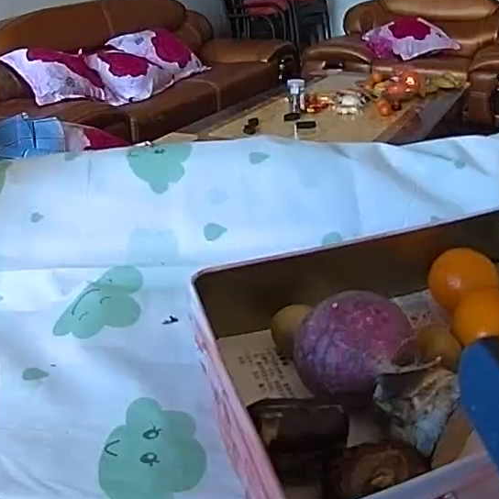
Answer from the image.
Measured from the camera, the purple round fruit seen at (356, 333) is 21.3 cm away.
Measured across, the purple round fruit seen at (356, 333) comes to 4.9 cm.
